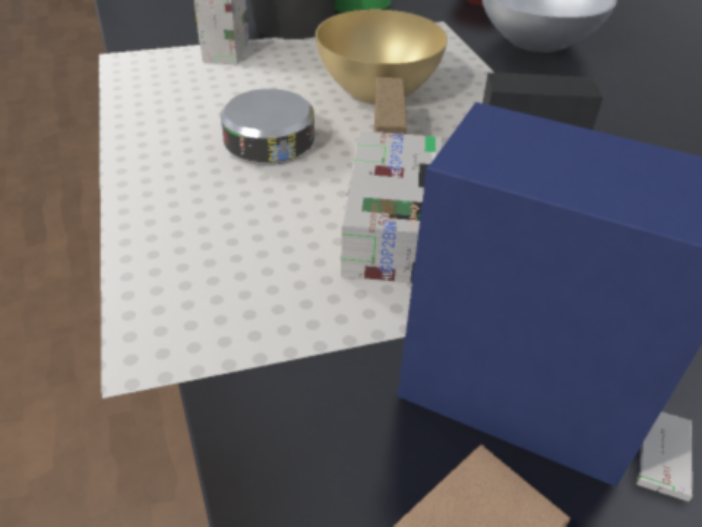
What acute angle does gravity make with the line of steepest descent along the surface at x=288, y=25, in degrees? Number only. 7
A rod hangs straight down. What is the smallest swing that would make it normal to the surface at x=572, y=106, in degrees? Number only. 90
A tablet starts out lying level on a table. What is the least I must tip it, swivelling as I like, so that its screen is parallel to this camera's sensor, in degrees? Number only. 48
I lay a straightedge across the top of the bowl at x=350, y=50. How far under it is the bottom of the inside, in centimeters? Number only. 5.6
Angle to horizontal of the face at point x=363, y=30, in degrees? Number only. 70
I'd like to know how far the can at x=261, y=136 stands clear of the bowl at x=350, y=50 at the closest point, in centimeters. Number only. 4.7
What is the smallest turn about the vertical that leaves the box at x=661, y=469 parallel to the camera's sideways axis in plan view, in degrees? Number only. 69
